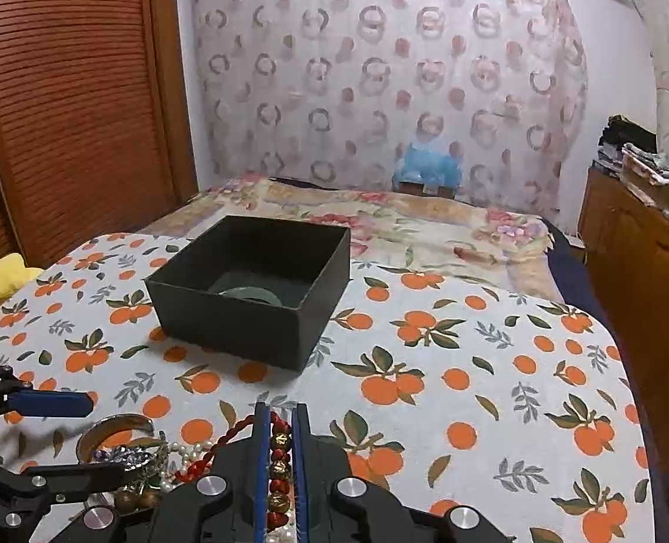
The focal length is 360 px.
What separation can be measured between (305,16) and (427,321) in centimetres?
209.3

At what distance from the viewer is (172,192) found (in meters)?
1.379

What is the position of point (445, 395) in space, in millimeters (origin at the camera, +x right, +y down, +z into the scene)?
(79, 82, 231)

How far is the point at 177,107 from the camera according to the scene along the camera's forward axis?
75.78 inches

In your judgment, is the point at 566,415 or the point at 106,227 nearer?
the point at 566,415

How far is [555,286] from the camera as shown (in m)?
0.927

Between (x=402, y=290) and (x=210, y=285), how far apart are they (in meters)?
0.183

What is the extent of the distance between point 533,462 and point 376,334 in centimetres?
15.7

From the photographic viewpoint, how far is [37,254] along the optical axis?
765 mm

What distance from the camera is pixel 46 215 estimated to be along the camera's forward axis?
0.785 meters

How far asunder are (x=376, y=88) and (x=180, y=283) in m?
1.931

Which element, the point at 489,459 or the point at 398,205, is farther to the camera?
the point at 398,205

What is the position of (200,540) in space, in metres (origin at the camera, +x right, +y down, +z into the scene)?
(-0.025, 0.054, 0.054)

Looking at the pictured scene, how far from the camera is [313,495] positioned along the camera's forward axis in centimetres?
7.1

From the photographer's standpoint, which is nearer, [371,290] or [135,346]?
[135,346]

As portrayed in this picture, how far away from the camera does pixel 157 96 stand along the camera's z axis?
3.814 ft

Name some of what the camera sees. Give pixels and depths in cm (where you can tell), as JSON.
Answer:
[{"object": "blue toy", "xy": [423, 164], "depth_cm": 195.3}, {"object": "red cord bracelet", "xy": [279, 462]}, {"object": "wooden cabinet", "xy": [664, 295]}]

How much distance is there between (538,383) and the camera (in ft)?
0.782
